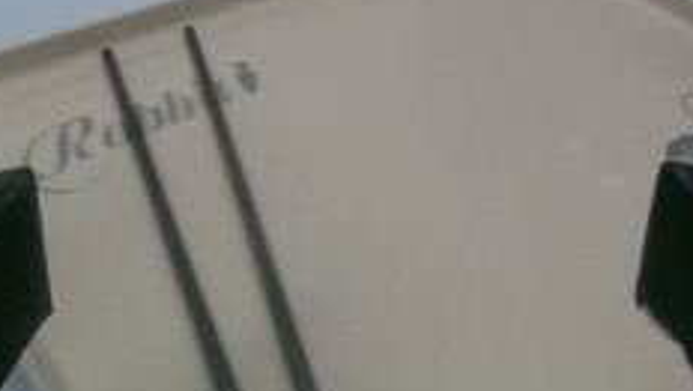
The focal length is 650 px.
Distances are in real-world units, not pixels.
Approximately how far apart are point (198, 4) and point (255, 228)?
4.78 inches

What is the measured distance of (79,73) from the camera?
239mm

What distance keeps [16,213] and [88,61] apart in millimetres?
187

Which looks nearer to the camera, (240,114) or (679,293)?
(679,293)

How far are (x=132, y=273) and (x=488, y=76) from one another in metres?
0.184

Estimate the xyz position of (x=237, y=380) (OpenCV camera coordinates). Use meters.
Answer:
(-0.030, 0.050, 0.176)

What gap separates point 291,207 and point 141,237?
51 mm

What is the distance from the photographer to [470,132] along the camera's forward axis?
0.879ft

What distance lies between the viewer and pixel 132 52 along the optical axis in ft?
0.834

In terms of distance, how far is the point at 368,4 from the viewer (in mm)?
316

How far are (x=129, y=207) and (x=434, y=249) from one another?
101mm

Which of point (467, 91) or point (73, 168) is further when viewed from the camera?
point (467, 91)

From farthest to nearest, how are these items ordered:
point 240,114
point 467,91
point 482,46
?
1. point 482,46
2. point 467,91
3. point 240,114

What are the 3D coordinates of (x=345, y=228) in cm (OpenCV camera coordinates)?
(-0.1, 1.1, 22.0)

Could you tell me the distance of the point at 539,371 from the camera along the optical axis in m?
0.200

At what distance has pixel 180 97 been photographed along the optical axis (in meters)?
0.244

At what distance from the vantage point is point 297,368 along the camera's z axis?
18.1 centimetres

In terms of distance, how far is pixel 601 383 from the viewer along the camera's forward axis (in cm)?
20.3

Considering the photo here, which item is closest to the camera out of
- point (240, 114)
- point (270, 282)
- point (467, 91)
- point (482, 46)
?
point (270, 282)

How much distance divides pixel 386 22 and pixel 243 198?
13.7 cm

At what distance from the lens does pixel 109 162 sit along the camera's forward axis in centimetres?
21.4

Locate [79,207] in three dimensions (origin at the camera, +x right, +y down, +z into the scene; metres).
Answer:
(-0.085, 0.004, 0.200)

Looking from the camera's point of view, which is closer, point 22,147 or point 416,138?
point 22,147
